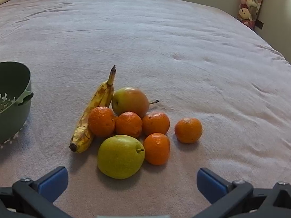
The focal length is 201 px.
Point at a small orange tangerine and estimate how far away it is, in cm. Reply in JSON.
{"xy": [156, 148], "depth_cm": 28.5}
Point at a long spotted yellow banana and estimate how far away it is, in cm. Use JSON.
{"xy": [83, 131], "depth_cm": 29.5}
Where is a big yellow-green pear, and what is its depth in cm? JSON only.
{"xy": [120, 156], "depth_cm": 25.7}
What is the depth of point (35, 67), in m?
0.479
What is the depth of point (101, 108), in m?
0.308
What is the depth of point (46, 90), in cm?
41.1
